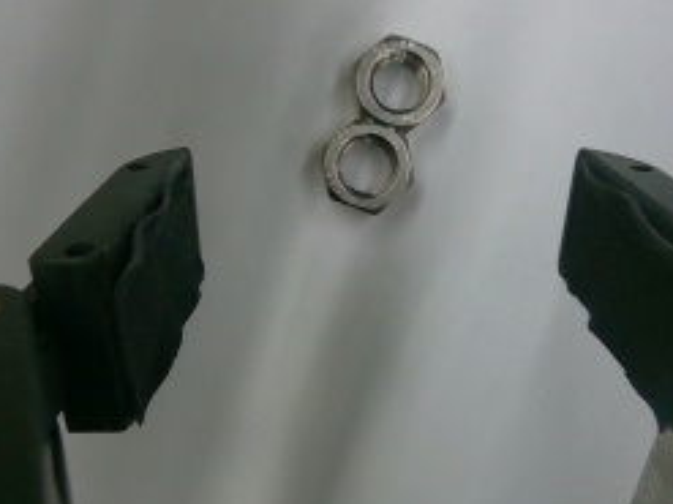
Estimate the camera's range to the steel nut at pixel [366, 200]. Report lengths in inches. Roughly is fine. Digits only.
6

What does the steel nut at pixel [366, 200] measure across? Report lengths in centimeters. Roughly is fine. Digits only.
2

